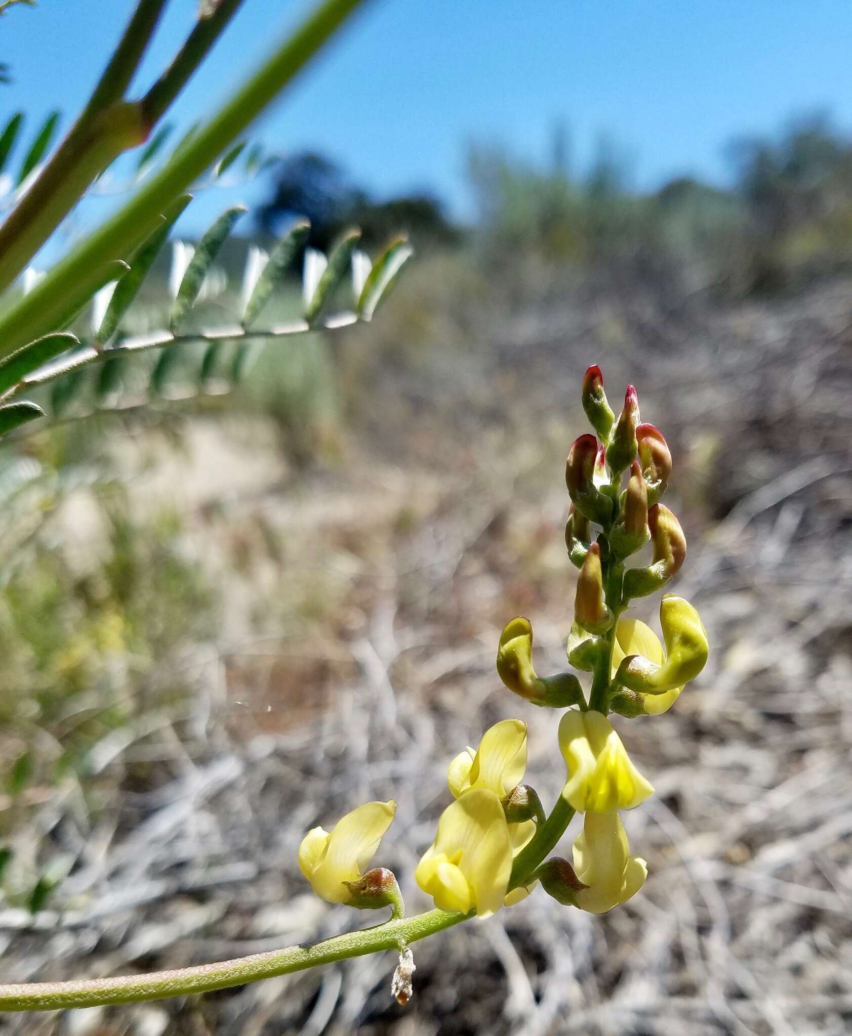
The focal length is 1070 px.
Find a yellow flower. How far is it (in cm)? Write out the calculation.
Position in the image: (469, 856)
Endpoints: (458, 910), (482, 787)
Apparent size = √((482 - 458)² + (910 - 787)²) = 125 px
True size ≈ 1.1 cm
Depth = focal length · true size / apparent size = 1070 · 1.1 / 125 = 9.4 cm
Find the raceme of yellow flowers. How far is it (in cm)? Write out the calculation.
Position in the image: (584, 727)
Endpoints: (460, 910), (667, 449)
Apparent size = √((667 - 460)² + (910 - 449)²) = 505 px
True size ≈ 4.5 cm
Depth = focal length · true size / apparent size = 1070 · 4.5 / 505 = 9.5 cm
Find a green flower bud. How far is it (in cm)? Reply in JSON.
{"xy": [676, 652], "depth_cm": 9.5}
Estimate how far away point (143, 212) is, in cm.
6.3
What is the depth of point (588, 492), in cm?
9.7
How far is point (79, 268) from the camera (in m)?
0.07
